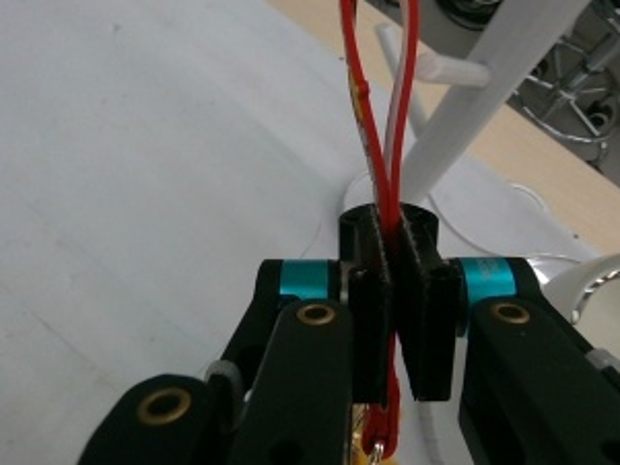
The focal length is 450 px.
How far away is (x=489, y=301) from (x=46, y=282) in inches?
8.80

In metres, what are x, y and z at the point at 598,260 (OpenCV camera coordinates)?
(0.123, 0.012, 0.183)

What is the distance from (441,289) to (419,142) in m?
0.124

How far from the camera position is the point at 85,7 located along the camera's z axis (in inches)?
11.57

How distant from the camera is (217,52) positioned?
0.295m

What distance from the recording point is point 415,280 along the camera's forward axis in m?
0.083

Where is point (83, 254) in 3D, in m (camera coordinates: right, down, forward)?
(-0.115, 0.011, 0.236)

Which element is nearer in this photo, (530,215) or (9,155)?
(9,155)

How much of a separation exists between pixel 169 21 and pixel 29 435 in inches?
9.81

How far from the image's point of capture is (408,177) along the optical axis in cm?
21.0

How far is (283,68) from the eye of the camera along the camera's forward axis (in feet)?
0.974

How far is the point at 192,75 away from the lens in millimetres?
285

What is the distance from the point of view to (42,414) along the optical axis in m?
0.208

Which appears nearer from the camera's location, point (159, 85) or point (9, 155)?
point (9, 155)

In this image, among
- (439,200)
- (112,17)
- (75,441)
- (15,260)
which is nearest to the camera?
(75,441)

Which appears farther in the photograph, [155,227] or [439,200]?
[439,200]

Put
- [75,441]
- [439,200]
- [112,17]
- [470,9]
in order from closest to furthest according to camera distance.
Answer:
[75,441]
[439,200]
[112,17]
[470,9]

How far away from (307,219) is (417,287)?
180mm

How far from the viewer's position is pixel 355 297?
8.3cm

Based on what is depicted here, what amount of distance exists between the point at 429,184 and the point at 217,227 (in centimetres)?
11.7

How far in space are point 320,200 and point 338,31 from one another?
13.7 cm

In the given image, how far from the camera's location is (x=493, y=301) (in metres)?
0.073

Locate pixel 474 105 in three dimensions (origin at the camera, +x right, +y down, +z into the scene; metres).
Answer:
(0.058, -0.045, 0.153)
